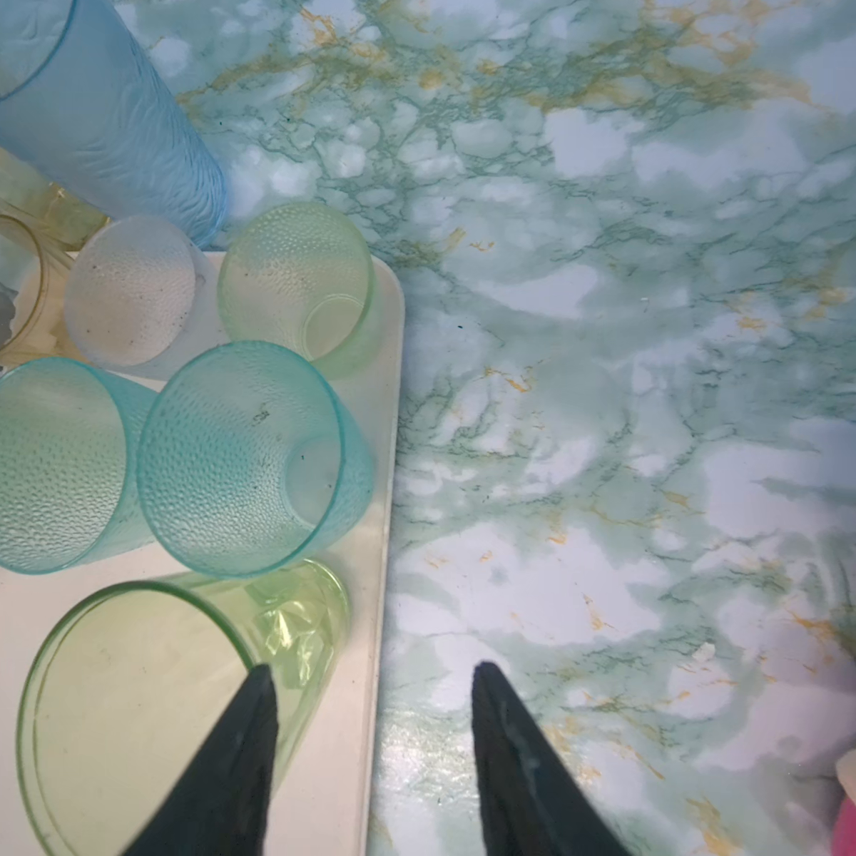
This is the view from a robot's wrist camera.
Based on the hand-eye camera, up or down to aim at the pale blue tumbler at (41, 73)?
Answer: up
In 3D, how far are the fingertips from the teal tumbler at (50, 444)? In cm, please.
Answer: 16.2
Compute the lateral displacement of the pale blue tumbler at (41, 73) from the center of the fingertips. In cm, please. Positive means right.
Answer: -12.3
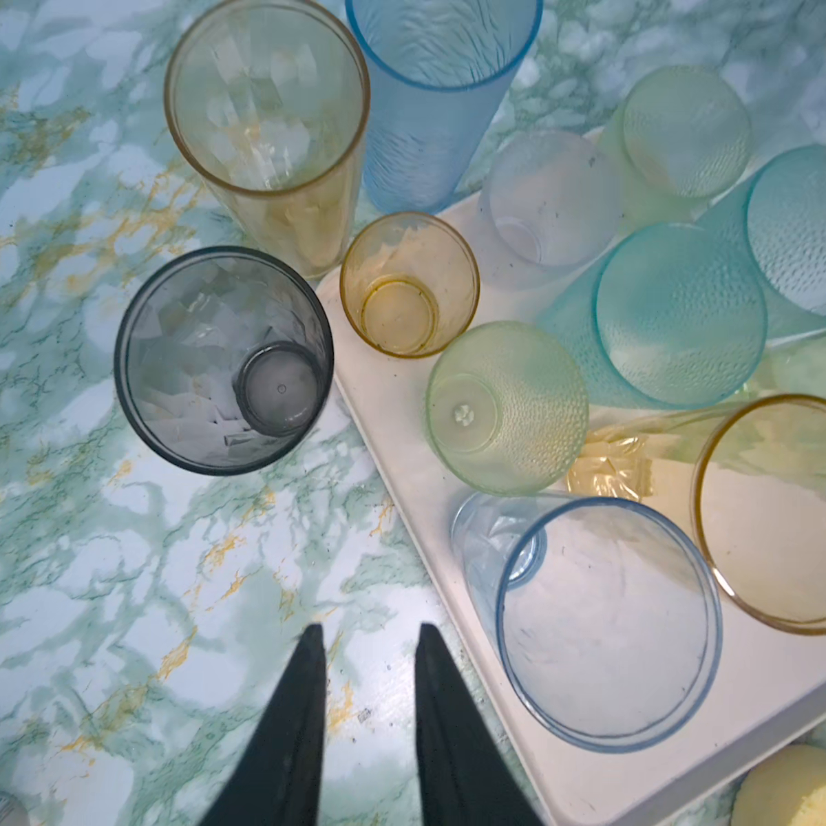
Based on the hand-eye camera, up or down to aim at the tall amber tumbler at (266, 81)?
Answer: up
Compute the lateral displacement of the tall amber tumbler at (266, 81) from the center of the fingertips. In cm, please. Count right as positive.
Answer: -4.4
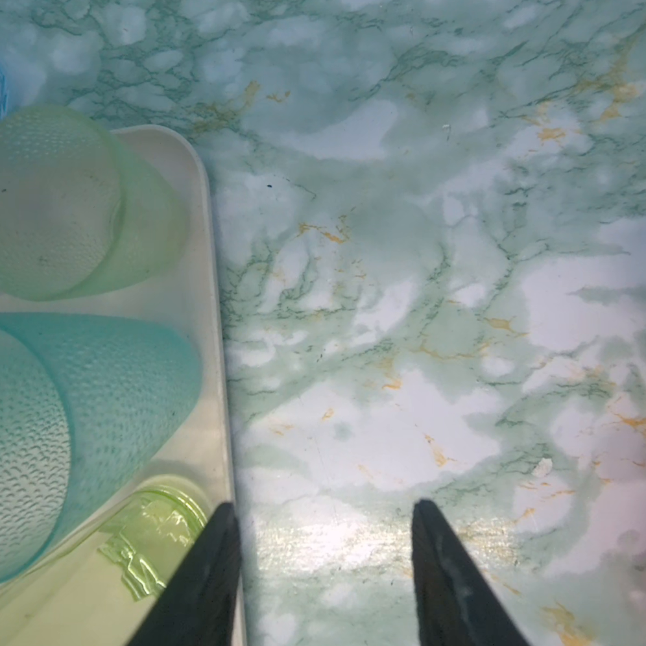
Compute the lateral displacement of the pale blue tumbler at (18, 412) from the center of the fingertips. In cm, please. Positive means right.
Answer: -9.0
